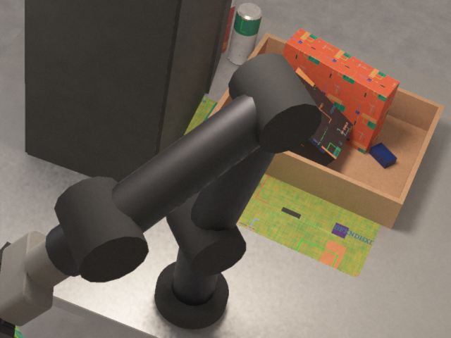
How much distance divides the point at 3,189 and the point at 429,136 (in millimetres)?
824

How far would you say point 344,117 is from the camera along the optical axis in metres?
1.903

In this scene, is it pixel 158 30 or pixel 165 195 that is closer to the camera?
pixel 165 195

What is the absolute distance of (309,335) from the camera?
164.0cm

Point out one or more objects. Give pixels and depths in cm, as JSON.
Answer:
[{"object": "box", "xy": [344, 85], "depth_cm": 185.8}]

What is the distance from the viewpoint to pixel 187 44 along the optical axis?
1601 mm

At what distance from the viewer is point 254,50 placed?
6.511 ft

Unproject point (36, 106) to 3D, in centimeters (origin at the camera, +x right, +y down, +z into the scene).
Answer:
(-33.3, -11.0, 170.3)

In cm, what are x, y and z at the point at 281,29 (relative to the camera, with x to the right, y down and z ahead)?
(12.6, -31.4, 216.0)

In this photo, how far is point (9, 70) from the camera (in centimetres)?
194.4

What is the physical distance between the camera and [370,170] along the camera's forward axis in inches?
75.26

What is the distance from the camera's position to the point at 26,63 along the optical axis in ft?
5.380

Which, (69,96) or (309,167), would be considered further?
(309,167)

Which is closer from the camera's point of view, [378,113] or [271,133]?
[271,133]

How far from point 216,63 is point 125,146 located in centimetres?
36.8

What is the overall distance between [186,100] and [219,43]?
0.183 metres

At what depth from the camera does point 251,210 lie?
180.0 cm

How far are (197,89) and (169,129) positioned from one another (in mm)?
182
